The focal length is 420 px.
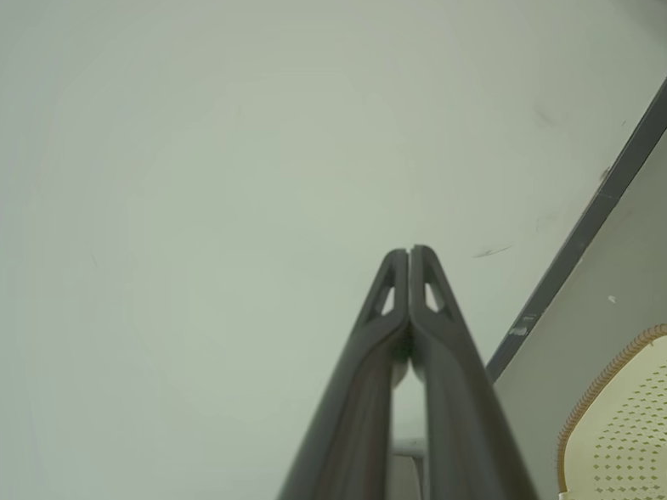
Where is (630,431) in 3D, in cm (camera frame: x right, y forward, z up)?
(36.7, 47.9, -22.7)

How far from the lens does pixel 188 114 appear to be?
566 millimetres

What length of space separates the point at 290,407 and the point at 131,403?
1.004 feet

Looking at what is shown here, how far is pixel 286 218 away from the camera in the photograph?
68.8cm

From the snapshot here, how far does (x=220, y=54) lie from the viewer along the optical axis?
0.511 meters

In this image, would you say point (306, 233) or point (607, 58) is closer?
point (607, 58)

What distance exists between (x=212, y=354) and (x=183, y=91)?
481 mm

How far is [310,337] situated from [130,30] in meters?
0.591

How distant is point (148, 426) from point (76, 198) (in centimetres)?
50.9

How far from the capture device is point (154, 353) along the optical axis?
0.808 metres

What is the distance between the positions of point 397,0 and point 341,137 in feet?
0.606

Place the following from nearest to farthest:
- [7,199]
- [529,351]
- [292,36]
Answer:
[292,36] < [7,199] < [529,351]

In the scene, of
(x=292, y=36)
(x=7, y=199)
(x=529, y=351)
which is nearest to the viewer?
(x=292, y=36)

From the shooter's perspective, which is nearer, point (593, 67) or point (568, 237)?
point (593, 67)

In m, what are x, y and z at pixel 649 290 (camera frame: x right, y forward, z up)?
(0.441, 0.537, -0.057)

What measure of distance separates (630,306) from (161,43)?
70.7cm

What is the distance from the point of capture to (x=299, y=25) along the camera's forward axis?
19.13 inches

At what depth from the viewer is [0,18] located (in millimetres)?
477

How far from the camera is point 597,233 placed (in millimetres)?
654

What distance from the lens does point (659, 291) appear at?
519 mm

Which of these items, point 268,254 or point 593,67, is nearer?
point 593,67

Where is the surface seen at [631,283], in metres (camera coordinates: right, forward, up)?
(0.438, 0.569, -0.050)

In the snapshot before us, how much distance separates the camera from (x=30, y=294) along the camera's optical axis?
710mm
